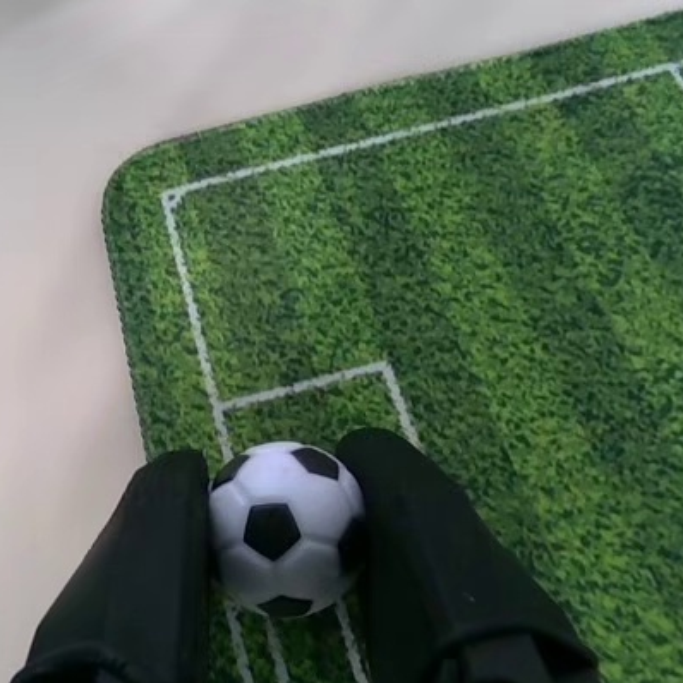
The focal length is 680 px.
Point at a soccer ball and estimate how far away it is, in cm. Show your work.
Location: (287, 527)
Opposite edges: (283, 442), (292, 617)
Apparent span = sqrt((292 - 283)**2 + (617 - 442)**2) = 175 px
Physical span ~ 2.2 cm
Distance = focal length * physical span / apparent span = 680 * 2.2 / 175 = 8.5 cm
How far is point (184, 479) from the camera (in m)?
0.08
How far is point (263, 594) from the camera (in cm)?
8.2
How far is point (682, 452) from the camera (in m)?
0.11
